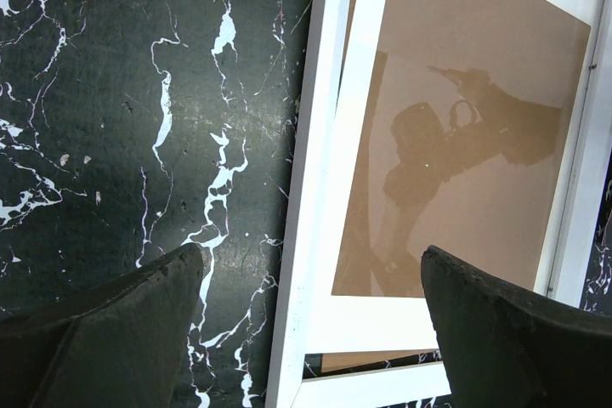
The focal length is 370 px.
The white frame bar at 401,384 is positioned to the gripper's right.
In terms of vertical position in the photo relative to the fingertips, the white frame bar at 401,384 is further down.
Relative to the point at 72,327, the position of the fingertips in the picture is higher.
